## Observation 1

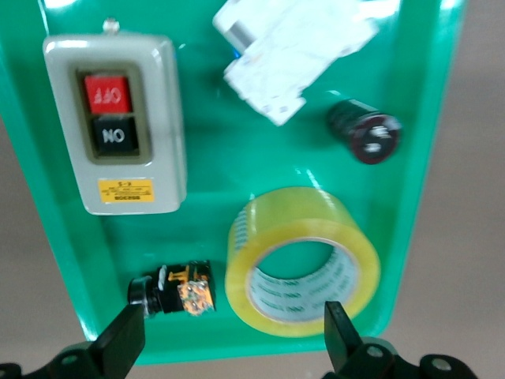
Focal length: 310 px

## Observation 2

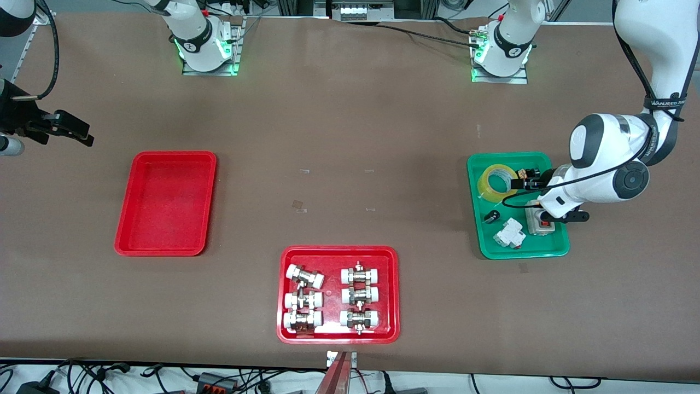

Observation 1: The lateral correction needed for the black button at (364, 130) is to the right.
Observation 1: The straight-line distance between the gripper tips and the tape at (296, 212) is 7.5 centimetres.
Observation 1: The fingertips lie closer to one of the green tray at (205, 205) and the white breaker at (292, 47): the green tray.
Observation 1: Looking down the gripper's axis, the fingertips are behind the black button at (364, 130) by 1.6 centimetres.
